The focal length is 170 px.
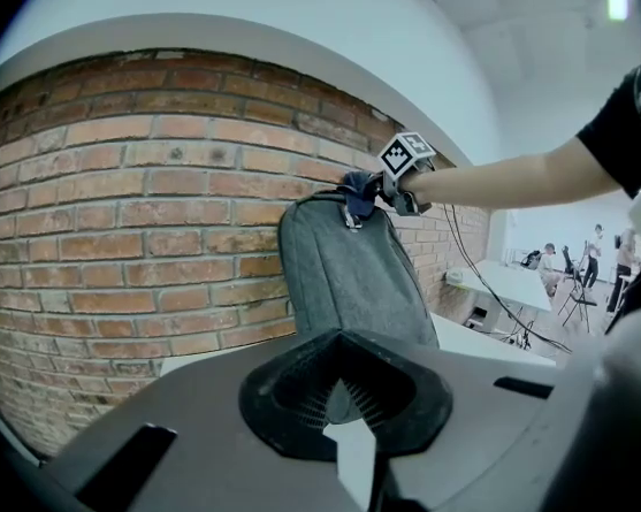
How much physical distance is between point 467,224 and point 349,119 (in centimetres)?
117.6

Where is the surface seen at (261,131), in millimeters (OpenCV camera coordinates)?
(-136, -273, 326)

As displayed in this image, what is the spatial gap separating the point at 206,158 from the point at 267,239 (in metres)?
0.22

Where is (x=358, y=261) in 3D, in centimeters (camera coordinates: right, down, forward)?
(6.8, 1.1, 30.6)

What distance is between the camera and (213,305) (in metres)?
0.35

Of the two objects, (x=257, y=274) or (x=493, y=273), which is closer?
(x=257, y=274)

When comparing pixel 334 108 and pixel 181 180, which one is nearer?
pixel 181 180

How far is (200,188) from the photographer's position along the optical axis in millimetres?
300

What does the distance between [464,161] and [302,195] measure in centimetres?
83.2

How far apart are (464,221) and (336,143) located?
1.10 m

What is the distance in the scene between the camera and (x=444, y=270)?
0.89 m

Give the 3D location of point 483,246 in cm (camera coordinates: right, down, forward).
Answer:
(175.6, -7.8, 141.0)

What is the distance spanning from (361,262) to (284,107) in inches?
15.78

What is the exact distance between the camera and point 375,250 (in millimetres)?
341

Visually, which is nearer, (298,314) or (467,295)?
(298,314)

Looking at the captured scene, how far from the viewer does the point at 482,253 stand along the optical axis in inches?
55.56

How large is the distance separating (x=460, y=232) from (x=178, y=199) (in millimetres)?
1390

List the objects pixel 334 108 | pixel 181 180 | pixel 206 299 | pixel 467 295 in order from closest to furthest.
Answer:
1. pixel 181 180
2. pixel 206 299
3. pixel 334 108
4. pixel 467 295

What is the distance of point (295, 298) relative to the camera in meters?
0.26

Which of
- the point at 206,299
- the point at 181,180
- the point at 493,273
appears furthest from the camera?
the point at 493,273

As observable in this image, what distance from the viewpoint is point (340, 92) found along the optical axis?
1.239 feet

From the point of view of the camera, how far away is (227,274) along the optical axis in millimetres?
358

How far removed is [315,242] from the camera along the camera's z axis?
301mm
